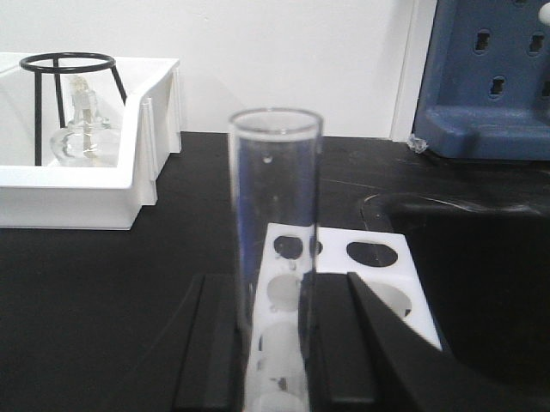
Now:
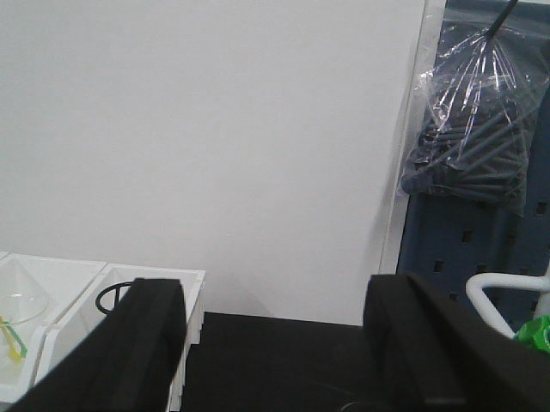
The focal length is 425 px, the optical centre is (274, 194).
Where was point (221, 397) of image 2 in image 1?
[210, 195]
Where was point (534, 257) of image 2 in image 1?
out of view
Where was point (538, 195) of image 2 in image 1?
out of view
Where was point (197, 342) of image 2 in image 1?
[176, 150]
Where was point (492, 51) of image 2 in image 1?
out of view
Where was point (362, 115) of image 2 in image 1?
out of view
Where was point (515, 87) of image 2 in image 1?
out of view
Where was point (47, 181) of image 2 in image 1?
out of view
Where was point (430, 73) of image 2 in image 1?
out of view
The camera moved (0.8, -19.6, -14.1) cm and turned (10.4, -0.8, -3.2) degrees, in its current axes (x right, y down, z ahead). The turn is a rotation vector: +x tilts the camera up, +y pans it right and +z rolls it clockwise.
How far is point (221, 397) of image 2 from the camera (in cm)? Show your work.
In image 1: (210, 195)
Lens distortion: small
Corrected for the turn = (210, 195) rotated by (-10.4, 0.8, 3.2) degrees = (213, 269)
Shift in y = 269 - 397 = -128 px
Pixels from centre = 269 - 194 = 75 px
Depth = (focal length · move down - pixels from centre · move ahead) / shift = (425 · (-19.6) - 75 · (-14.1)) / (-128) = (-8330 - (-1057.5)) / (-128) = -7272.5 / (-128) = 56.8 cm
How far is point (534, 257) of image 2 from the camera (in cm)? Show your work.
In image 1: out of view, so can't triangulate
Depth ≈ 69.1 cm
